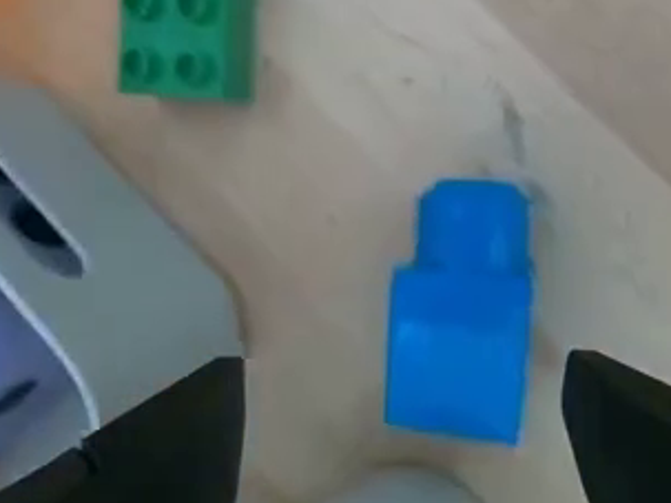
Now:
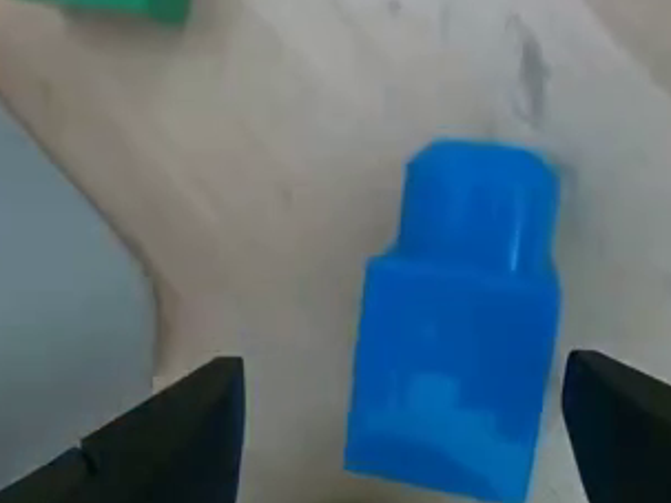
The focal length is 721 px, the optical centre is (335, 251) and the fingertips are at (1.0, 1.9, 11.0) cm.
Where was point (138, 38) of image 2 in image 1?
[216, 117]
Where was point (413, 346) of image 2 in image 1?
[430, 332]
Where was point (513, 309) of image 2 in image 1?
[497, 299]
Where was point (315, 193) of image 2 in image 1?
[352, 219]
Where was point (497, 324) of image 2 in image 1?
[486, 311]
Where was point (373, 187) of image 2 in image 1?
[394, 214]
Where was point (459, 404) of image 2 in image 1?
[466, 371]
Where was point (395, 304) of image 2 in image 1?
[415, 301]
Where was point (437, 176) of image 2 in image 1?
[441, 207]
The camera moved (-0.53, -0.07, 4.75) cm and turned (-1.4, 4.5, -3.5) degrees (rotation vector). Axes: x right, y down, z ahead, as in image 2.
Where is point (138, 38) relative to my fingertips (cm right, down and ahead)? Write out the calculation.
Match in image 1: (216, 117)
Lens distortion: small
With the camera's turn undone = (216, 117) rotated by (1.4, -4.5, 3.5) degrees = (165, 87)
Parallax in y = 87 - 38 = 49 px
Pixels from centre = 87 - 251 = -164 px
Depth = (focal length * move down - pixels from centre * move ahead) / parallax = (721 * (-0.07) - (-164) * 4.75) / 49 = (-50.47 - (-779)) / 49 = 728.53 / 49 = 14.9 cm
Right of the camera = (x - centre x) * depth / focal length = (138 - 335) * 14.9 / 721 = -4.1 cm
Down from the camera = (y - centre y) * depth / focal length = (38 - 251) * 14.9 / 721 = -4.4 cm
From the fingertips = (right, down, depth) - fingertips = (-4.1, -4.4, 14.9) - (1.0, 1.9, 11.0) = (-5.1, -6.3, 3.9) cm
Between the fingers? no
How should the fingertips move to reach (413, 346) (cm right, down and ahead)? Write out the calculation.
Match in image 1: (430, 332)
Lens distortion: small
With the camera's turn undone = (430, 332) rotated by (1.4, -4.5, 3.5) degrees = (368, 318)
Parallax in x = 368 - 413 = -45 px
Pixels from centre = 368 - 335 = 33 px
Depth = (focal length * move right - pixels from centre * move ahead) / parallax = (721 * (-0.53) - 33 * 4.75) / (-45) = (-382.13 - 156.75) / (-45) = -538.88 / (-45) = 12.0 cm
Right of the camera = (x - centre x) * depth / focal length = (413 - 335) * 12.0 / 721 = 1.3 cm
Down from the camera = (y - centre y) * depth / focal length = (346 - 251) * 12.0 / 721 = 1.6 cm
From the fingertips = (right, down, depth) - fingertips = (1.3, 1.6, 12.0) - (1.0, 1.9, 11.0) = (0.3, -0.3, 1.0) cm
Between the fingers? maybe
